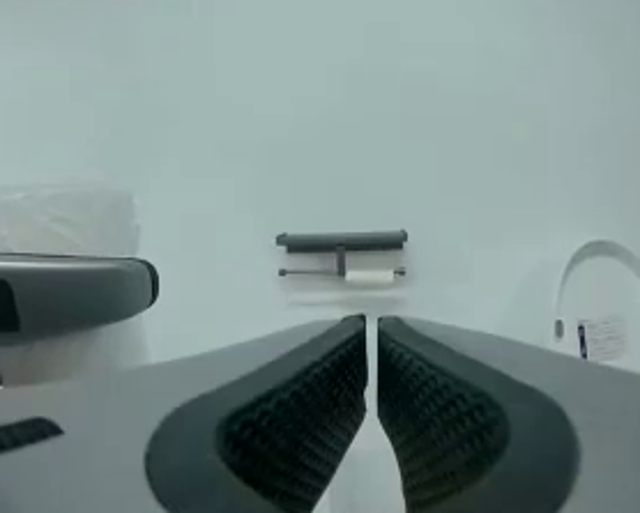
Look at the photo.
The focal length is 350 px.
Of the spot at pixel (x=176, y=106) and the spot at pixel (x=581, y=132), is the latter farther from the camera? (Y/N) -> N
Which of these is closer to the viewer: the holder at (x=344, y=249) or the spot at pixel (x=70, y=5)? -> the holder at (x=344, y=249)
In three-dimensional space, how far apart are the holder at (x=344, y=249) and the spot at pixel (x=189, y=120)? -> 55.2 centimetres
Tell me the distance from the camera to the spot at pixel (x=219, y=242). -> 91.3 centimetres
Along the viewing direction, how far away is the spot at pixel (x=279, y=109)? -> 84.3 centimetres
Give the depth of the spot at pixel (x=293, y=143) relative to the camera. -> 84.5 centimetres
How far does the spot at pixel (x=189, y=120) lie from the point of view of this shot? -> 89.5 centimetres
